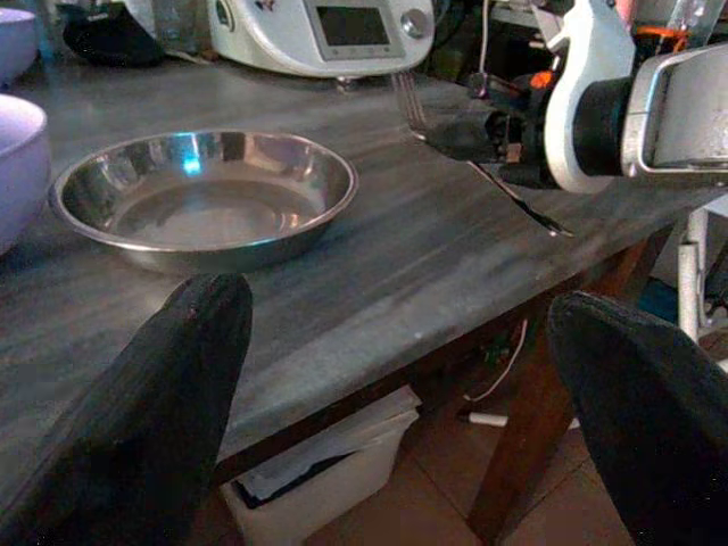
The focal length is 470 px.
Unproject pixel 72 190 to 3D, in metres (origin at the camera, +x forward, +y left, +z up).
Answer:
(0.232, 0.149, 0.041)

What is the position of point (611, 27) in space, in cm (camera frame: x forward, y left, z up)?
(21.8, -11.7, 11.6)

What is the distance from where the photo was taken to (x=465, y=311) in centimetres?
21.6

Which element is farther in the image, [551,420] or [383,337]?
[551,420]

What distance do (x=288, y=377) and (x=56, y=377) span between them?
0.084 m

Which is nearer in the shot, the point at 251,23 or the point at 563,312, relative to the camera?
the point at 563,312

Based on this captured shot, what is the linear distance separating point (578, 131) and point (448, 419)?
92.1cm

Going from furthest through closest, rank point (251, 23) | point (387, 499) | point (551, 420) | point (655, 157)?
1. point (387, 499)
2. point (551, 420)
3. point (251, 23)
4. point (655, 157)

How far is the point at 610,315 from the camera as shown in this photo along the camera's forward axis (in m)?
0.082

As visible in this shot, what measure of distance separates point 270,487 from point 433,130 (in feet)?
1.707

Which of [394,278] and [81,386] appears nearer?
[81,386]

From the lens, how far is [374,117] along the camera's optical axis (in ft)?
1.476

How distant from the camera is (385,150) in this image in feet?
1.229

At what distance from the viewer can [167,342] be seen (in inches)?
2.72

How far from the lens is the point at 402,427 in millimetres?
761

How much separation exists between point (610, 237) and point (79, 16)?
62.4 cm

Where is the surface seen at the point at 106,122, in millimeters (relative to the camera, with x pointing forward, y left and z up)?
(395, 224, 128)

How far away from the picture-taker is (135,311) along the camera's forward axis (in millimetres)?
198

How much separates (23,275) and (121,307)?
54 mm

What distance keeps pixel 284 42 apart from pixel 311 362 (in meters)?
0.444

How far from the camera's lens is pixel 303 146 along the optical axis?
0.299m

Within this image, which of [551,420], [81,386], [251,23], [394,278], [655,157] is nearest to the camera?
[81,386]

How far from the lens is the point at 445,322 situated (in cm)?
20.9
